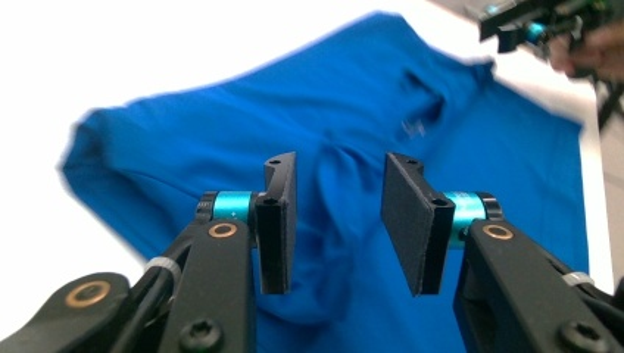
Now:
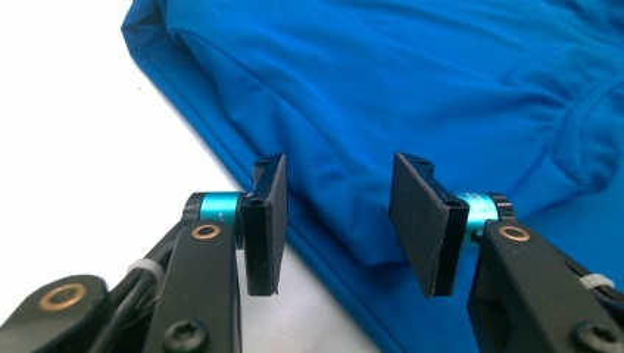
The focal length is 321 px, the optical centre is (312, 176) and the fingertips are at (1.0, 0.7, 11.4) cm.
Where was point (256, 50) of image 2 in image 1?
[197, 174]
